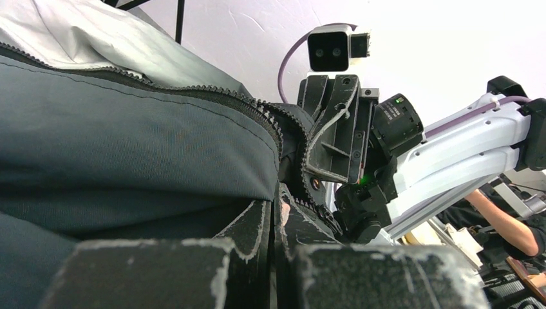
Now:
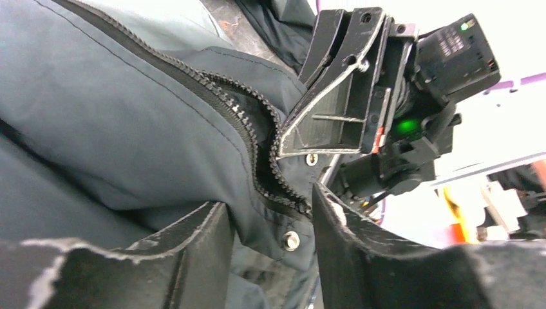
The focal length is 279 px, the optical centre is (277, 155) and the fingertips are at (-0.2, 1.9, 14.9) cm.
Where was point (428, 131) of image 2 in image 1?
[380, 180]
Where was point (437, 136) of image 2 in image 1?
[387, 184]
